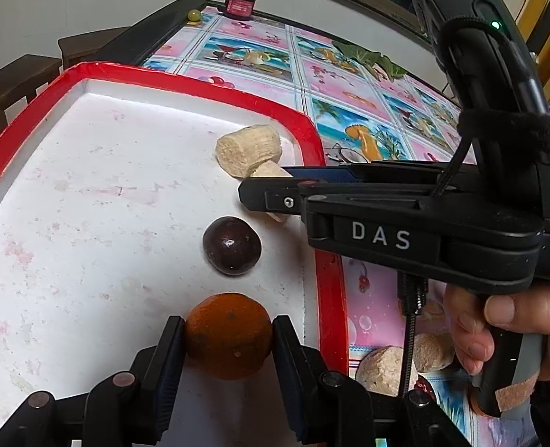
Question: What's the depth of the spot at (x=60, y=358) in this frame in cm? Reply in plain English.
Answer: Close to 9 centimetres.

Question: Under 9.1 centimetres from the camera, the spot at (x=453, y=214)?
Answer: yes

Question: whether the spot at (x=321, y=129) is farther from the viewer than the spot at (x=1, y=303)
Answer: yes

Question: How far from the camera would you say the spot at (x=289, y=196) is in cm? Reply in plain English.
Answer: Roughly 14 centimetres from the viewpoint.

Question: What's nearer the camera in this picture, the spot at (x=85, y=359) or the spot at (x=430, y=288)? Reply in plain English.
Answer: Going with the spot at (x=85, y=359).

